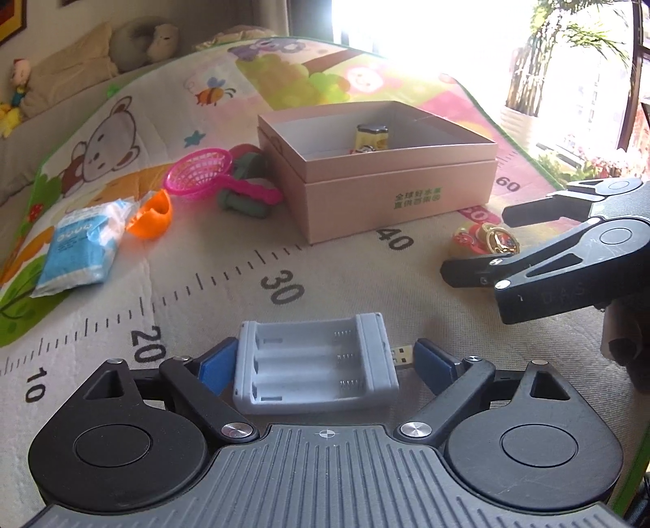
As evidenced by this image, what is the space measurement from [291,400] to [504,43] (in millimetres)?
2243

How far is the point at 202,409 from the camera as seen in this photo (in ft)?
0.217

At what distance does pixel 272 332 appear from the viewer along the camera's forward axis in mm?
140

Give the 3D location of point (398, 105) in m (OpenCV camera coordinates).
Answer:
(0.102, -0.223, 0.367)

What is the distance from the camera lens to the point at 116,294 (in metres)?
0.200

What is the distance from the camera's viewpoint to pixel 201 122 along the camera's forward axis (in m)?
0.500

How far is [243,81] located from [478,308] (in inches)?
22.46

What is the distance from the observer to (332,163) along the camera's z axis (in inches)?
7.88

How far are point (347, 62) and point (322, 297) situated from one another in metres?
0.539

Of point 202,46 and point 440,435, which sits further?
point 202,46

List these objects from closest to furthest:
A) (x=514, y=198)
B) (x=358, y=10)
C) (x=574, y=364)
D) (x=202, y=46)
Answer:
1. (x=574, y=364)
2. (x=514, y=198)
3. (x=202, y=46)
4. (x=358, y=10)

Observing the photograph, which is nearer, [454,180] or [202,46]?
[454,180]

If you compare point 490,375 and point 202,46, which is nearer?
point 490,375

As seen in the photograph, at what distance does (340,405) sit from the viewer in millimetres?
122

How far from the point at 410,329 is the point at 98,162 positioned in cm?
71.0

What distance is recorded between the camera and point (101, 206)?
9.11 inches

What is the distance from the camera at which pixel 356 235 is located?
24.7 cm

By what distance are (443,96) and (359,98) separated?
15.6 centimetres

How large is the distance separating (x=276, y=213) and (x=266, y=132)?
9.9 centimetres

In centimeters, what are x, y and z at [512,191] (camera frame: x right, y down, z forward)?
(22.2, -8.9, 30.1)

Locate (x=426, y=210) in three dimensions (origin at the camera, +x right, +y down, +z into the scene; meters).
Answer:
(0.090, -0.051, 0.257)

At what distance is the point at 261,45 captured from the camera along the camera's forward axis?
52.7 centimetres

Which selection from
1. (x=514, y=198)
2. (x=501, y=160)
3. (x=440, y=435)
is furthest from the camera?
(x=501, y=160)
